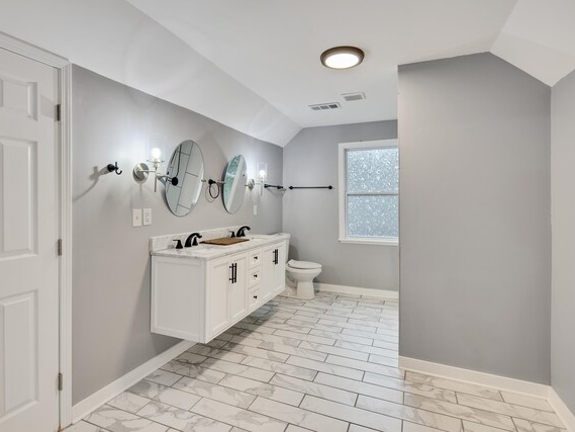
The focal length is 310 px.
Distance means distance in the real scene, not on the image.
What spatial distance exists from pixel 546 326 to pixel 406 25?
222 centimetres

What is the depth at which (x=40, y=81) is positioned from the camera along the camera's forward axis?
1669 millimetres

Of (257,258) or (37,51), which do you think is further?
(257,258)

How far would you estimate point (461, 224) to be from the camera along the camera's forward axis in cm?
233

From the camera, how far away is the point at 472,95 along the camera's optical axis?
230 cm

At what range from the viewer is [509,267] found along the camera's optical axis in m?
2.22

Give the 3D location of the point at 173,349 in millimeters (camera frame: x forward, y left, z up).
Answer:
(2641, 974, -1137)

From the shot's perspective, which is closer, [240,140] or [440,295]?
[440,295]

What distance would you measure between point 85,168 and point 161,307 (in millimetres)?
1151

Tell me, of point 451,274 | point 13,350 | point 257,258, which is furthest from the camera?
point 257,258

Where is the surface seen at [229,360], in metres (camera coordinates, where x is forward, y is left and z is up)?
(2.62, 0.49, -1.22)

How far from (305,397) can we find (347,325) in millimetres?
1338

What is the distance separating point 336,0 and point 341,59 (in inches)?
26.4

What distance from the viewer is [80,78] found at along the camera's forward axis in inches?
74.0

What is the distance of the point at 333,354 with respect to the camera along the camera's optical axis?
2.73 m

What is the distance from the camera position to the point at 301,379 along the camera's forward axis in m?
2.34

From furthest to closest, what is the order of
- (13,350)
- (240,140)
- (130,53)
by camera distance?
1. (240,140)
2. (130,53)
3. (13,350)

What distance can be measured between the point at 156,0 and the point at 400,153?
6.38ft

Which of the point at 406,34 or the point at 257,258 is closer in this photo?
the point at 406,34

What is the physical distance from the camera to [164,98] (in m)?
2.51

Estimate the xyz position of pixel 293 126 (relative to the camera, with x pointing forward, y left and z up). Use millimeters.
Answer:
(4481, -87, 1283)

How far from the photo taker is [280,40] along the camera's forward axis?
2216 mm

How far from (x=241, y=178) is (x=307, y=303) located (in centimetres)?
183
